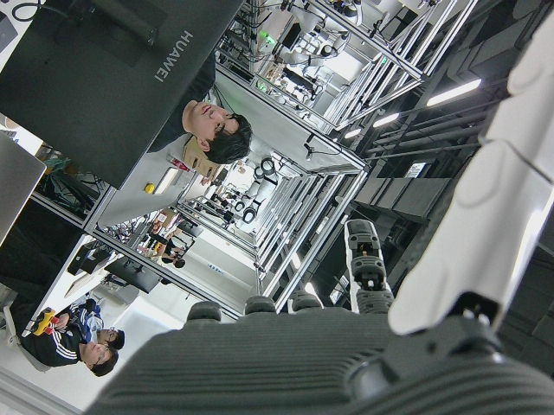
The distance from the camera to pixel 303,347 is 3 inches.
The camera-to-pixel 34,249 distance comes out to 91 inches.
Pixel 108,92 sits 29 inches from the camera.
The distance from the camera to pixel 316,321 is 4 inches.
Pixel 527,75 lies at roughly 3 inches from the camera.
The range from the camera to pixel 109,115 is 29 inches.
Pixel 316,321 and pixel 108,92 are 30 inches apart.
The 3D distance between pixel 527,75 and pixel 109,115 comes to 30 inches.
